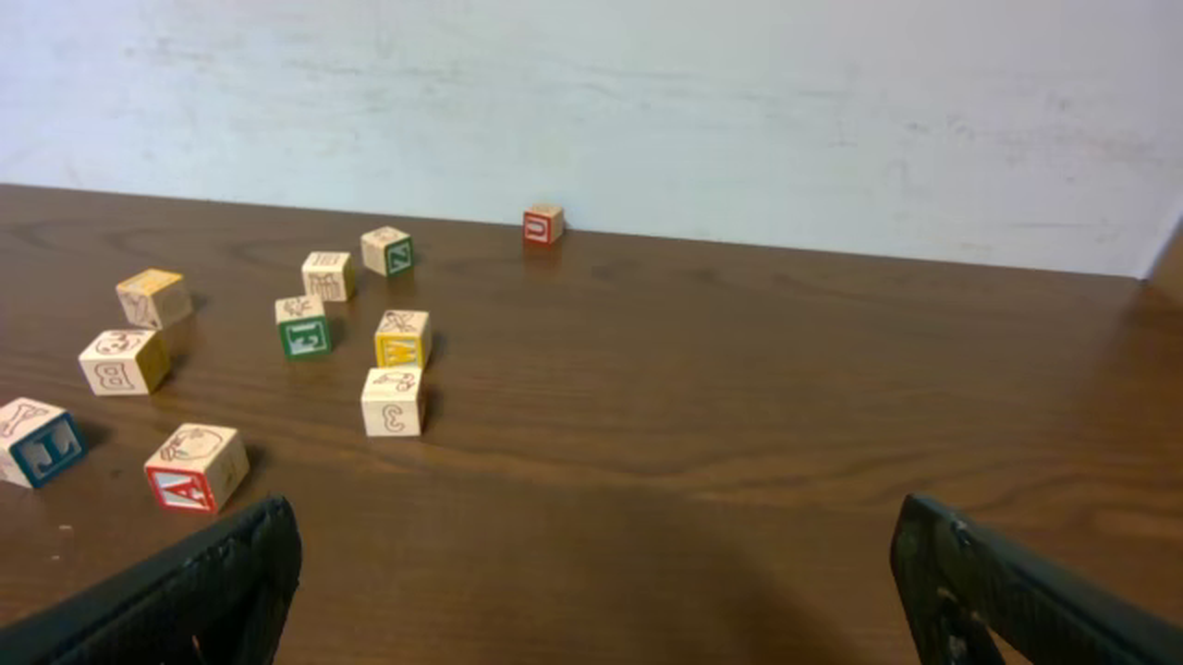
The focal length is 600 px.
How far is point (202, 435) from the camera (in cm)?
29.4
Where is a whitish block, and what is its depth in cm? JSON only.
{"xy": [198, 468], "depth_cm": 27.5}
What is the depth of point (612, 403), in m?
0.384
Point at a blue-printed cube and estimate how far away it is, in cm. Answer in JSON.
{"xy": [43, 446], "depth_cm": 29.5}
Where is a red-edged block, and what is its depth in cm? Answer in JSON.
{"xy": [544, 222], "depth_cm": 56.2}
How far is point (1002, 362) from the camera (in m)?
0.457
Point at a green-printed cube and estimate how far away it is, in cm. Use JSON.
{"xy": [302, 320], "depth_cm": 39.0}
